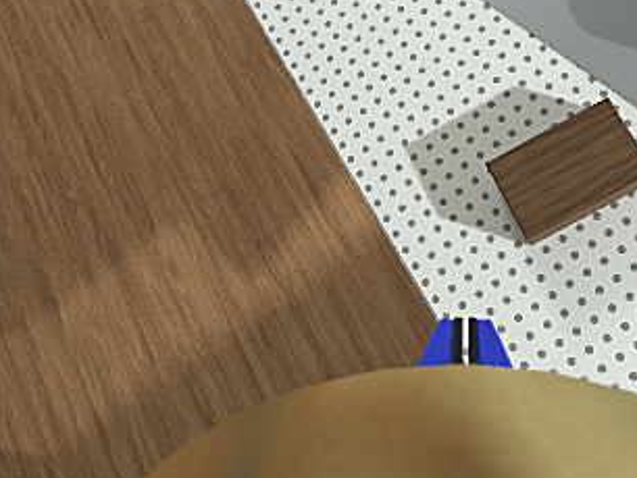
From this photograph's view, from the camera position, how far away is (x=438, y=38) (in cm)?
32.0

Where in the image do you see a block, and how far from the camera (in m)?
[571, 171], 0.260 m

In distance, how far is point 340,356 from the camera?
987 millimetres

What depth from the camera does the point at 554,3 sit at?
0.971ft

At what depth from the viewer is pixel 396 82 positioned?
326mm

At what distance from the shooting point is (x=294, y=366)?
1.015m

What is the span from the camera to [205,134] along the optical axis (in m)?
1.145

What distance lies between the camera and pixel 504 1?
1.007ft

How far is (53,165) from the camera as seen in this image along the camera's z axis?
1.264 metres
